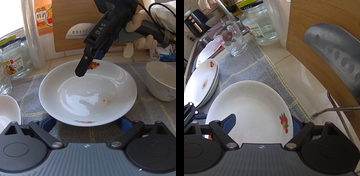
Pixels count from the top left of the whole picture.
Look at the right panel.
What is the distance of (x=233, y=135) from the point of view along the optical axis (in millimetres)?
150

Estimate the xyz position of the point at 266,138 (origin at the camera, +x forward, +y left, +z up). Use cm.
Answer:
(13.3, 0.7, -7.4)

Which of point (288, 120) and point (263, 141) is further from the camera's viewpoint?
point (263, 141)

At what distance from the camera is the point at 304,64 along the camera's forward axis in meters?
0.14

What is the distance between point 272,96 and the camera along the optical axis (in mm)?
136

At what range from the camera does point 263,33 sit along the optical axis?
0.808 feet

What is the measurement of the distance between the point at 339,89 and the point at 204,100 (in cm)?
27.9

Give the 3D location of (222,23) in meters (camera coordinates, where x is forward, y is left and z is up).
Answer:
(0.442, 0.270, 0.377)

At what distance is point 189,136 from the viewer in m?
0.05

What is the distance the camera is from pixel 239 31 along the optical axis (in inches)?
9.71

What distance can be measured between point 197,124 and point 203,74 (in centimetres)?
31.2

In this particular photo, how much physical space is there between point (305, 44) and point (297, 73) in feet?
0.29

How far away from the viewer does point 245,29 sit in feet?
1.26

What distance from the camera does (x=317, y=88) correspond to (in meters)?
0.18

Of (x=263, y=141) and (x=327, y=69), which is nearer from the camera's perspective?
(x=327, y=69)

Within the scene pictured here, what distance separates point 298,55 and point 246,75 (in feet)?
0.48

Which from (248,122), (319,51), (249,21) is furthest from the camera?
(249,21)
